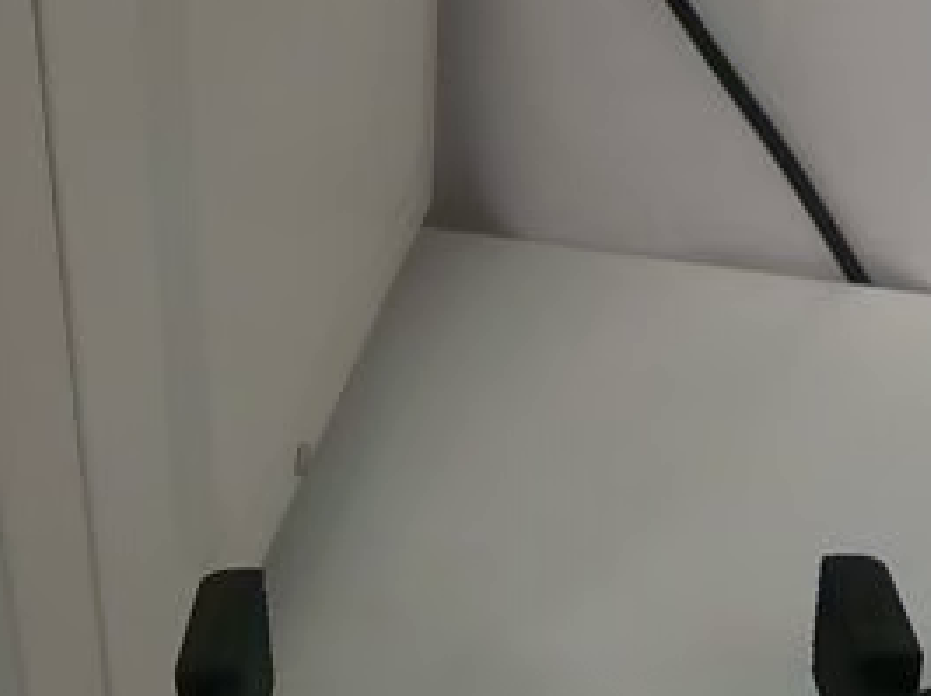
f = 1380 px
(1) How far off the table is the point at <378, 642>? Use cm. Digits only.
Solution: 0
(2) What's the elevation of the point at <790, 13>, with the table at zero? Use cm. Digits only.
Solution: 10
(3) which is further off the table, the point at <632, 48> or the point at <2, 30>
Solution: point at <2, 30>
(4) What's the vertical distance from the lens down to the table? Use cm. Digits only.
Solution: 25
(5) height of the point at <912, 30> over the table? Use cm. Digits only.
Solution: 10
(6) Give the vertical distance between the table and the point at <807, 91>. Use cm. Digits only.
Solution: 7
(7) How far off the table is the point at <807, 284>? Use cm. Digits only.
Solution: 0
